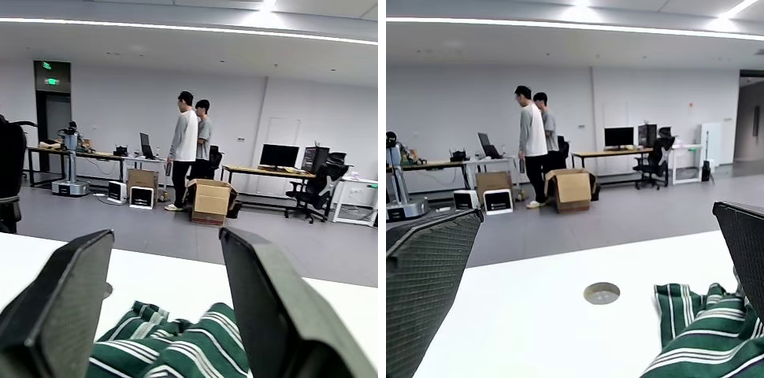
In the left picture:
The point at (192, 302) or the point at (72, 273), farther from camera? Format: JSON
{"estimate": "point at (192, 302)"}
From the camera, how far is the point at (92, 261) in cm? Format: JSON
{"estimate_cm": 7.7}
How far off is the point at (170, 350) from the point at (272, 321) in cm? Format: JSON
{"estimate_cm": 17.5}
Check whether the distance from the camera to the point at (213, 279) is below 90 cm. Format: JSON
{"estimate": true}
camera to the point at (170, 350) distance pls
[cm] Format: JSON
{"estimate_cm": 19.5}
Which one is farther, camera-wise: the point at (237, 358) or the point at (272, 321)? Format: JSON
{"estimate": "point at (237, 358)"}
